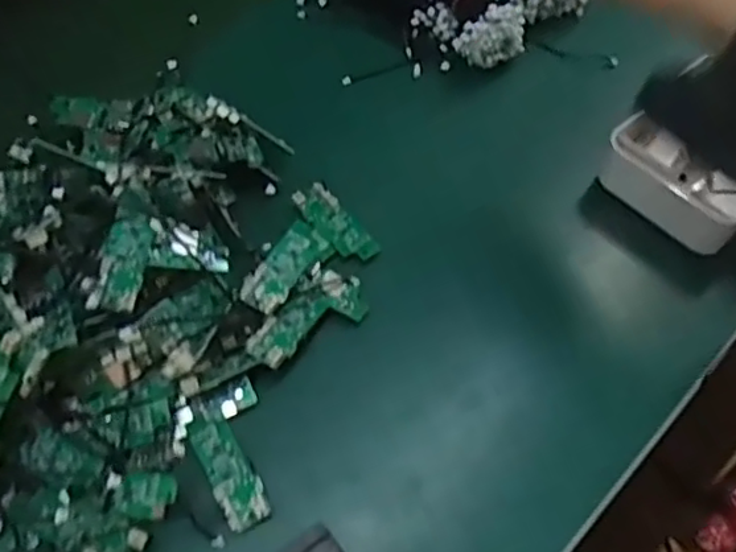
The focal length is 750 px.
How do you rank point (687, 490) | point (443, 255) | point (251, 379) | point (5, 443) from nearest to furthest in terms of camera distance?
point (5, 443)
point (251, 379)
point (443, 255)
point (687, 490)

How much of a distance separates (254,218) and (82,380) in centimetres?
16.0

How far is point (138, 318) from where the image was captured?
420mm

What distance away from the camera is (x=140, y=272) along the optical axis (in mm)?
420

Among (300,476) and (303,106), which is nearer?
(300,476)

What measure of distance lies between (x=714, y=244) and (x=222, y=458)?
1.094 ft

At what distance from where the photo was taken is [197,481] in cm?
41.4

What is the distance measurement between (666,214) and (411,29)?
24.7 centimetres

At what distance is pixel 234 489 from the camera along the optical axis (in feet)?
1.35

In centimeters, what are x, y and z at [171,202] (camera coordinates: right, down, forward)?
(-11.7, -4.4, 44.6)

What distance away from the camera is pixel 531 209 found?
0.57m

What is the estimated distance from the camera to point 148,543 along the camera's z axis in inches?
15.59

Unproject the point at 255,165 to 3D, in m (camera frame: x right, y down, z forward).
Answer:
(-0.076, -0.075, 0.506)

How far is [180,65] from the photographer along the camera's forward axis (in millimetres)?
583

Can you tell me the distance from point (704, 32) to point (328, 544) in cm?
31.5

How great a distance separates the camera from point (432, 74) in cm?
57.6

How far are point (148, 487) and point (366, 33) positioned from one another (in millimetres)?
381

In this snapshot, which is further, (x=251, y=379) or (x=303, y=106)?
(x=303, y=106)

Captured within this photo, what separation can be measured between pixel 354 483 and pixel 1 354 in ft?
0.65

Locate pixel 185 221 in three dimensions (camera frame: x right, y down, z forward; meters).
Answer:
(-0.110, -0.033, 0.450)

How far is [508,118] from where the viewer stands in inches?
22.51

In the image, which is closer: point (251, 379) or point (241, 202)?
point (251, 379)

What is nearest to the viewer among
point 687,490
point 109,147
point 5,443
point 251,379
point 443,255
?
point 5,443
